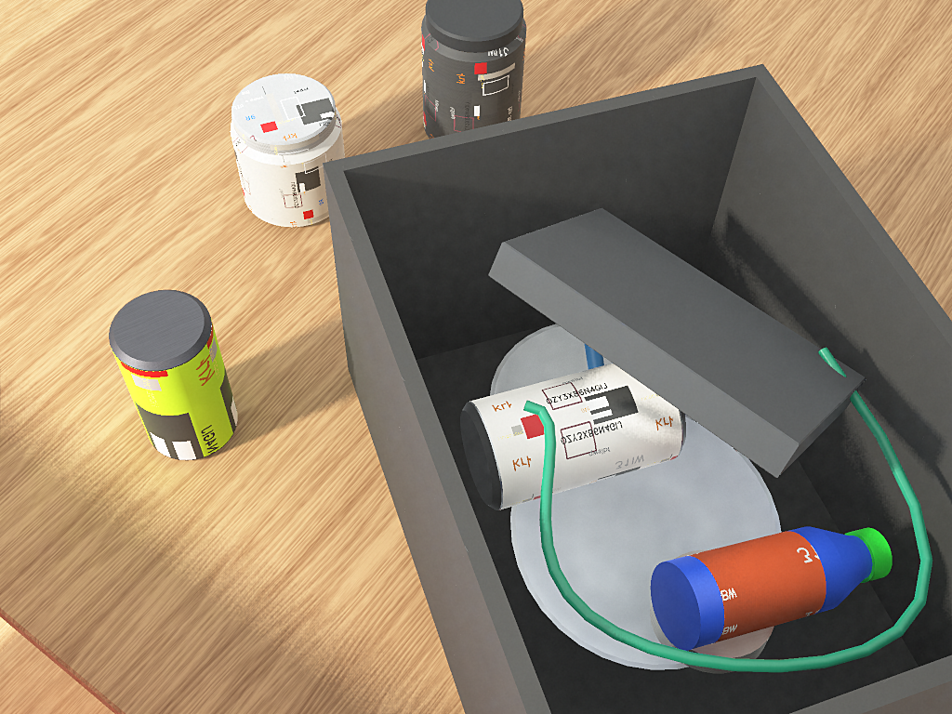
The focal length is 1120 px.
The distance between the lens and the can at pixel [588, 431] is 639 millimeters.
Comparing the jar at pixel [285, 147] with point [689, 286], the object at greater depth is the jar at pixel [285, 147].
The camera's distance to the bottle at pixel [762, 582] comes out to 602 millimeters.
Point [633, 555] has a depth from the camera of 716 millimeters.
